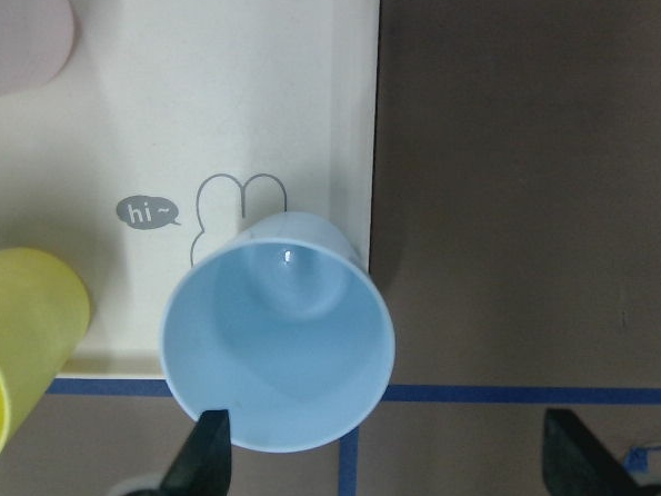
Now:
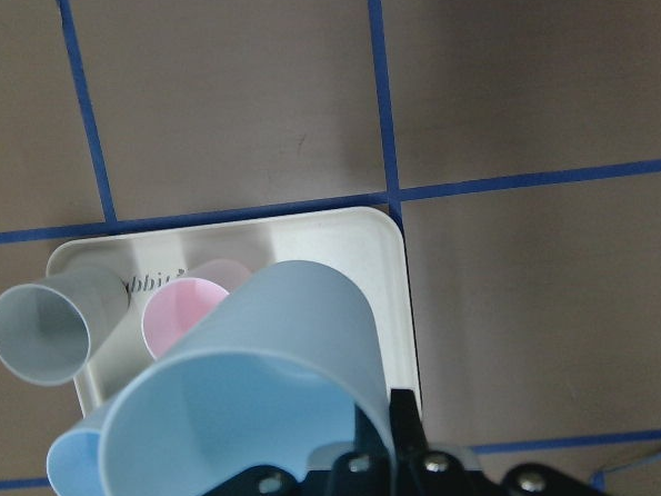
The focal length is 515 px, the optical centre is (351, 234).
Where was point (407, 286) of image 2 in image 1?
[375, 63]
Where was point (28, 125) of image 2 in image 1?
out of view
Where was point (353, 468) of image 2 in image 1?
on the gripper
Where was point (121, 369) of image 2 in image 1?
out of view
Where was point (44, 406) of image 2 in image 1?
out of view
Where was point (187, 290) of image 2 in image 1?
out of view
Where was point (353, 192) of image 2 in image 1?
out of view
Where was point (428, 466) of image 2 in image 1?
on the gripper
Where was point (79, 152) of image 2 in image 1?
out of view
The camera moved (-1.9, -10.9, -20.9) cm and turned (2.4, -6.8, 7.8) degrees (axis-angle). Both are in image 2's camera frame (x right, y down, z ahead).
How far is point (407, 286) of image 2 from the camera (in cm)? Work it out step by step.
Same point in image 1: (375, 63)
Lens distortion: small
With the camera's turn undone = (375, 63) rotated by (-2.4, 6.8, -7.8) degrees = (414, 79)
Shift in y = 79 − 286 = -207 px
Pixels from centre = 79 − 234 = -155 px
Depth = (focal length × move down − pixels from centre × move ahead) ÷ shift = (515 × (-10.9) − (-155) × (-20.9)) ÷ (-207) = (-5613.5 − 3239.5) ÷ (-207) = -8853 ÷ (-207) = 42.8 cm
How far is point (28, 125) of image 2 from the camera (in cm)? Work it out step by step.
Same point in image 1: out of view, so can't triangulate
Depth by eye ≈ 41.8 cm
